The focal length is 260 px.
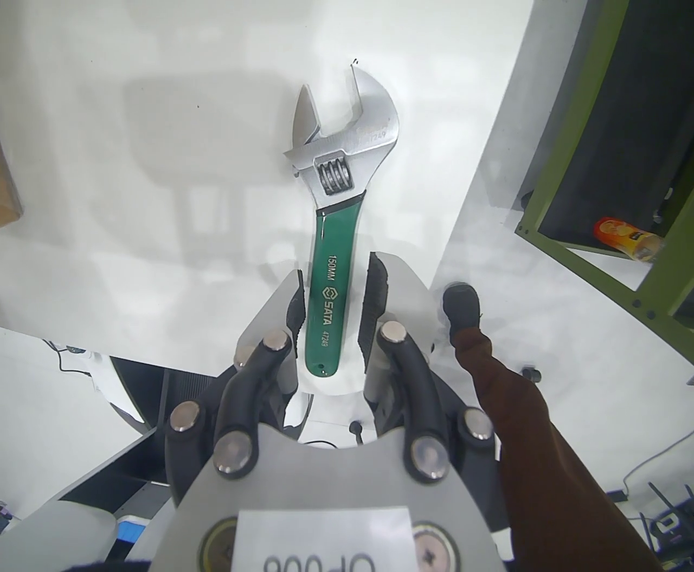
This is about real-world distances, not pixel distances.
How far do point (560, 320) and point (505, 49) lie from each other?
104.2 centimetres

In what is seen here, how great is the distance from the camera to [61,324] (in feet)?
0.571

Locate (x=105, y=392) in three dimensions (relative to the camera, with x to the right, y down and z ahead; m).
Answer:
(-0.629, 0.309, 0.687)

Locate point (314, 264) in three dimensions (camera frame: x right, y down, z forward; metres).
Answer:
(-0.010, -0.007, 0.123)

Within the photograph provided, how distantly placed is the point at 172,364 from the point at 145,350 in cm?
2.0

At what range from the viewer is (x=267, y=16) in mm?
85

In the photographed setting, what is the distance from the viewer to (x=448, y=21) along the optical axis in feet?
0.264

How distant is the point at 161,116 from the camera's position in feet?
0.342

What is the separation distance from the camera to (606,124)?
0.468 m

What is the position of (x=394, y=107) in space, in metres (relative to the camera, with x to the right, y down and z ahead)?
(0.021, -0.061, 0.090)

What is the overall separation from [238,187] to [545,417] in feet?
2.295

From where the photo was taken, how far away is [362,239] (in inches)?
4.84

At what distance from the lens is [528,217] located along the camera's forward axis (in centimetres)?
56.7

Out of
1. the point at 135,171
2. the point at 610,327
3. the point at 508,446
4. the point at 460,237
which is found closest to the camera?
the point at 135,171

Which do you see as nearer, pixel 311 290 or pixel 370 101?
pixel 370 101

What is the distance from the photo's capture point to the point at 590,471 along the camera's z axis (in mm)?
1240

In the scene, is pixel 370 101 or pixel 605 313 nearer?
pixel 370 101

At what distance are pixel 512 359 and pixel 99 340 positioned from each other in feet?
3.680

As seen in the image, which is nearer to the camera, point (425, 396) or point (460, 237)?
point (425, 396)

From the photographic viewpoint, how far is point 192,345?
17.1cm

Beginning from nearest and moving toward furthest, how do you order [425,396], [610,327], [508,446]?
[425,396]
[508,446]
[610,327]

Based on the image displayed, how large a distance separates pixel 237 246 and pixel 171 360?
0.358ft

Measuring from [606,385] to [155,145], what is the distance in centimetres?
152.6
